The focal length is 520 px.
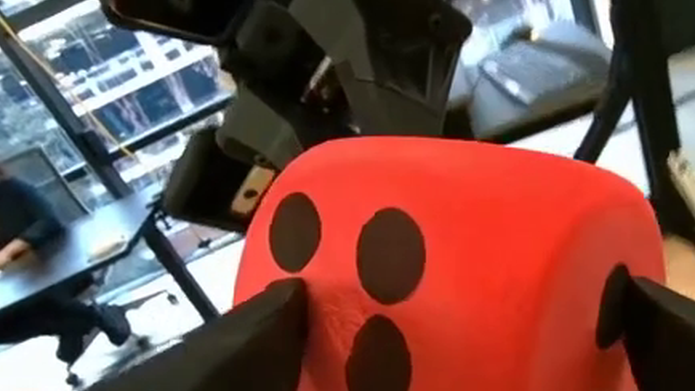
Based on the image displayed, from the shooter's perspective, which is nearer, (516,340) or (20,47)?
(516,340)

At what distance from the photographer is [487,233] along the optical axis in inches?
3.34

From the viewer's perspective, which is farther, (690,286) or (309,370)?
(690,286)

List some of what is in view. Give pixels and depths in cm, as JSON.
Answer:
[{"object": "red die", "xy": [449, 286], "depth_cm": 8.5}]

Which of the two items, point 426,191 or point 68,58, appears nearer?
point 426,191

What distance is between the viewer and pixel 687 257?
0.548m

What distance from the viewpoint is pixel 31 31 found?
2915mm

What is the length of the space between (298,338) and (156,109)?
3234mm

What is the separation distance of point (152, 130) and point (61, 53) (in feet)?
1.927

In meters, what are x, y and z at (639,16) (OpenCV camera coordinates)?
(0.303, -0.186, 0.509)

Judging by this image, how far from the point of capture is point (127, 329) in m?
2.907

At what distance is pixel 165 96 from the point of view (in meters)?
3.094

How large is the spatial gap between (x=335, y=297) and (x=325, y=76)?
115 millimetres

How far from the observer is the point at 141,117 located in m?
3.111

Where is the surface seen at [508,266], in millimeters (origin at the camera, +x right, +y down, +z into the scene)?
(26, 12, 81)

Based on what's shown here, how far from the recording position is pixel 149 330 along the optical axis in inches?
113.42

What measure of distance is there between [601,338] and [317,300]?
5.4 cm

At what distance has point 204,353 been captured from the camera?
74mm
